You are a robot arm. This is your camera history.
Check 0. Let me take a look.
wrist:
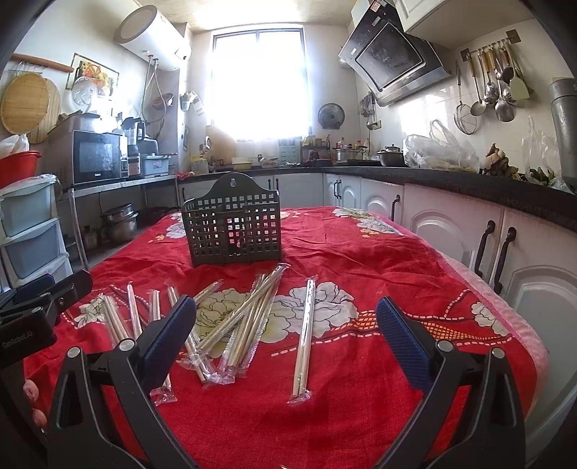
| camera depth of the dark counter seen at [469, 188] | 13.1 inches. |
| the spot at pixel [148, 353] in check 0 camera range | 2.4 inches. |
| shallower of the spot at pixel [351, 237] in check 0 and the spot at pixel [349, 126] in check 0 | The spot at pixel [351, 237] in check 0. |
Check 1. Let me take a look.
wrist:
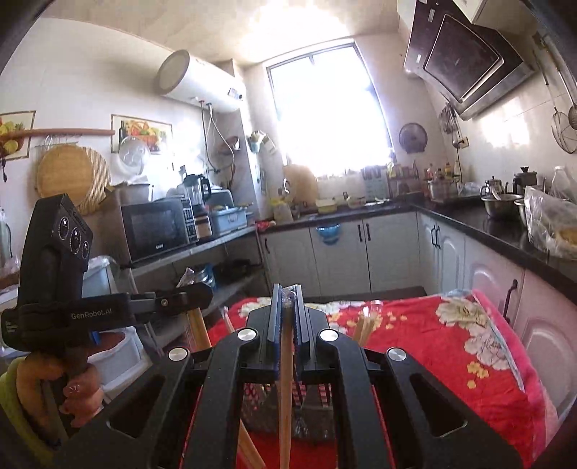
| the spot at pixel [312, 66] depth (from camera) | 79.2 inches. |
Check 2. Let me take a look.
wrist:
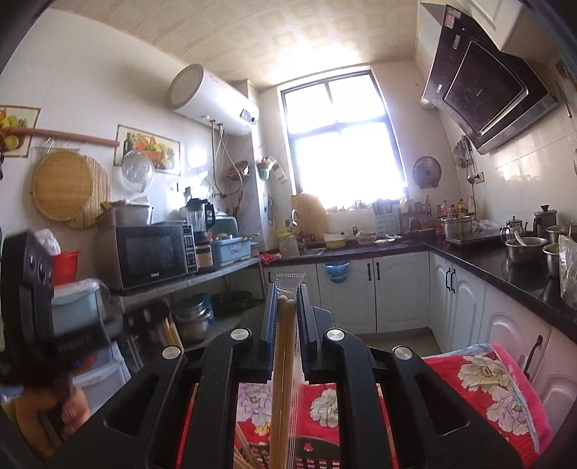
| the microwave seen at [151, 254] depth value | 34.0 inches. |
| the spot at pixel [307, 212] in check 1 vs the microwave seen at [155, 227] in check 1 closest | The microwave seen at [155, 227] in check 1. |
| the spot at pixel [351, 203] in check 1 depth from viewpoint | 74.8 inches. |
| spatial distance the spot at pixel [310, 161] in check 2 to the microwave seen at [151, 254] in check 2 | 72.0 inches. |
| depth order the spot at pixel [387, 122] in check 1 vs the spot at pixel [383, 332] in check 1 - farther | The spot at pixel [387, 122] in check 1. |
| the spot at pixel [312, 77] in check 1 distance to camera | 80.3 inches. |
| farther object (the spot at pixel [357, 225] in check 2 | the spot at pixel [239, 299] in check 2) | The spot at pixel [357, 225] in check 2. |
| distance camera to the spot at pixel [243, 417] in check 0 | 4.7 inches. |
